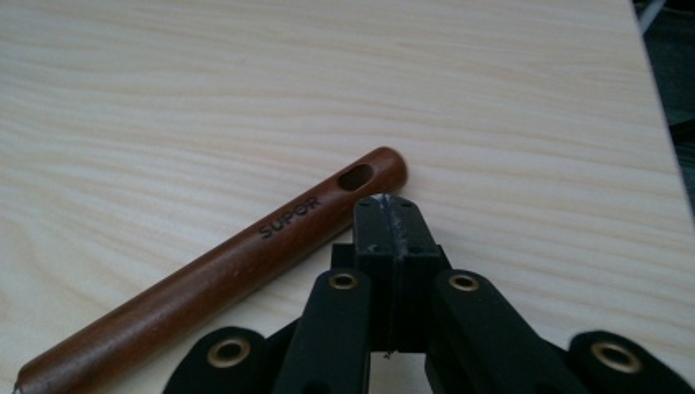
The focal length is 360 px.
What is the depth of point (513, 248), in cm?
12.5
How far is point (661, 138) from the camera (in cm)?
15.2
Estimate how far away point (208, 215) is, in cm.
13.7
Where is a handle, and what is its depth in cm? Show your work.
Position in the image: (246, 247)
Endpoints: (200, 258), (228, 304)
Size in pixels = √((228 − 200)² + (304 − 258)²) = 54 px
Physical size ≈ 1.7 cm
Depth = focal length × physical size / size in pixels = 360 × 1.7 / 54 = 11.3 cm
